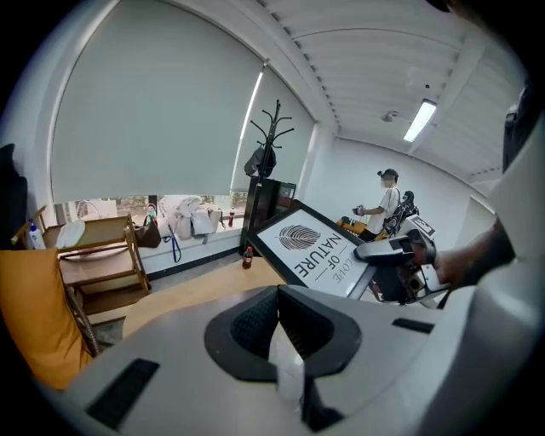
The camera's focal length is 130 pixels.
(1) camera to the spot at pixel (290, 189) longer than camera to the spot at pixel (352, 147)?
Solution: Nope.
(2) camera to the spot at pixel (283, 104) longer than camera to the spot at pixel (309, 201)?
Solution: Nope.
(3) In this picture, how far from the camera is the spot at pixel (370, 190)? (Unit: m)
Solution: 2.71
